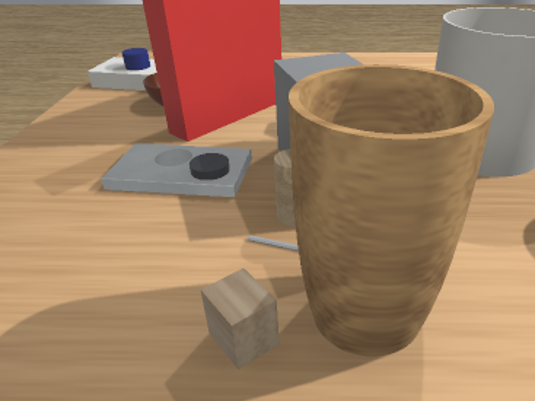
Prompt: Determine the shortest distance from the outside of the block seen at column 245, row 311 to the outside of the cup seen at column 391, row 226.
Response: 0.6 inches

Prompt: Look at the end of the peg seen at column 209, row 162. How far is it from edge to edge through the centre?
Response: 1.1 inches

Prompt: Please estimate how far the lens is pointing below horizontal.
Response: 34 deg

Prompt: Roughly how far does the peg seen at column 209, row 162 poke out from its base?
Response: 0.3 inches

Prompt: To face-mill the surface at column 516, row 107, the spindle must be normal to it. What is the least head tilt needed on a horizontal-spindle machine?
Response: 0 deg

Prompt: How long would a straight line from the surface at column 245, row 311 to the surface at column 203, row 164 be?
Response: 6.0 inches

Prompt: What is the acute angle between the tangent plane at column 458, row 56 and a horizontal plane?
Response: 90 deg

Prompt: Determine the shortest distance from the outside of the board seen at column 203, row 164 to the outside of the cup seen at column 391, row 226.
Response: 3.9 inches

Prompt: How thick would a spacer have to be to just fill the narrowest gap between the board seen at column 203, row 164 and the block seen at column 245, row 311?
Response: 4.1 inches

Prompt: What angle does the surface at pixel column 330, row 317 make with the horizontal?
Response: 81 deg

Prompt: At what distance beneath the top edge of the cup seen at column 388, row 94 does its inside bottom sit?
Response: 4.2 inches

